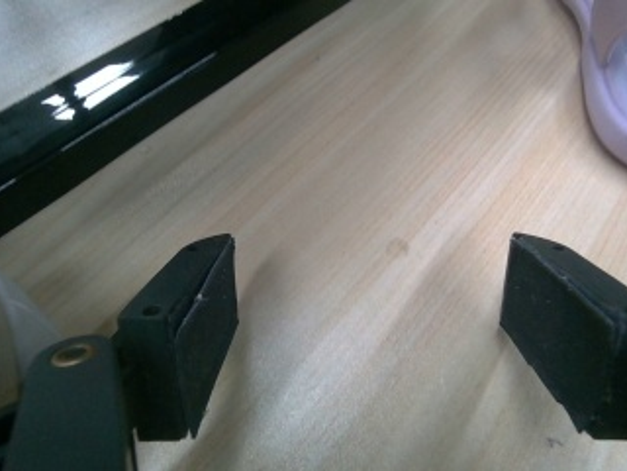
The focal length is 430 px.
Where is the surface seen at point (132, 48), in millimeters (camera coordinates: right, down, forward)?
(-60, -62, 142)

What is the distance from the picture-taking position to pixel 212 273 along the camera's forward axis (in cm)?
7.9

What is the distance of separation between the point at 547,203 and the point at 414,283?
5.1 centimetres

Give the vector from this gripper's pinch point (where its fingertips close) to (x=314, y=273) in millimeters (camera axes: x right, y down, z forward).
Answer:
(-14, 3, 2)

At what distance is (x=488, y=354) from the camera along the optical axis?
10.4cm

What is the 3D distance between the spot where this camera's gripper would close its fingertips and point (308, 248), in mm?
17

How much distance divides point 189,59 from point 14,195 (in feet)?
0.217

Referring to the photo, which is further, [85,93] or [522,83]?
[522,83]

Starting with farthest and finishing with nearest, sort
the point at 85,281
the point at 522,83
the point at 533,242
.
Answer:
the point at 522,83 > the point at 85,281 > the point at 533,242

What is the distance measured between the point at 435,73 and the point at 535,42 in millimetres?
47

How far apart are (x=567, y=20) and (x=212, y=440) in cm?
20.2

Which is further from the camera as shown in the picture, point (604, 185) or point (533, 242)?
point (604, 185)

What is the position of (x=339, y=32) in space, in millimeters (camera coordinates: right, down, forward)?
(11, -80, 167)

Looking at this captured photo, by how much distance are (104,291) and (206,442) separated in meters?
0.048

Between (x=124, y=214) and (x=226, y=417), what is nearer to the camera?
(x=226, y=417)

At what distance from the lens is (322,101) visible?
0.148m

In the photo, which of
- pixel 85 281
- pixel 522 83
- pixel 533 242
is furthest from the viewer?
pixel 522 83

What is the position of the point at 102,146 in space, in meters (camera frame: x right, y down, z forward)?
(-0.063, -0.027, 0.129)

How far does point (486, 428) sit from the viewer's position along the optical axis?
9.5cm

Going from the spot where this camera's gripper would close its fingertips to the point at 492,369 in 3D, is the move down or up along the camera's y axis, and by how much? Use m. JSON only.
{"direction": "down", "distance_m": 0.025}

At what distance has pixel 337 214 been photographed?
0.125 meters

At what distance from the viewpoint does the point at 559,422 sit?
95 mm

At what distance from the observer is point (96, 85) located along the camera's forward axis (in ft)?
0.435

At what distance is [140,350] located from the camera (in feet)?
0.211

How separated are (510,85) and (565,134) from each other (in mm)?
27

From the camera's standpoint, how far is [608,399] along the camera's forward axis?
0.064 m

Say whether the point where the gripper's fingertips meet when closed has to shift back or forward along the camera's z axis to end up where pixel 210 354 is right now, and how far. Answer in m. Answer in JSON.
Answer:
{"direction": "back", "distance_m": 0.035}
